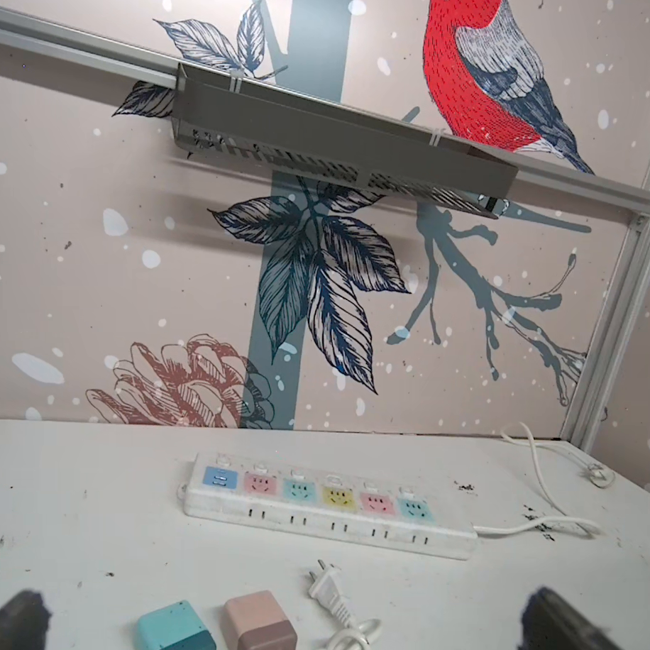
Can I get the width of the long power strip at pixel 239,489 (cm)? 7.4 centimeters
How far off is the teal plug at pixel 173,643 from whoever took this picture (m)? 0.312 meters
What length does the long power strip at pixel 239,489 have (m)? 0.294 meters
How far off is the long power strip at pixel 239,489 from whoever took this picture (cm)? 48.6 centimeters
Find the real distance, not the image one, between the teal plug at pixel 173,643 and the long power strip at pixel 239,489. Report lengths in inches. 7.1 inches
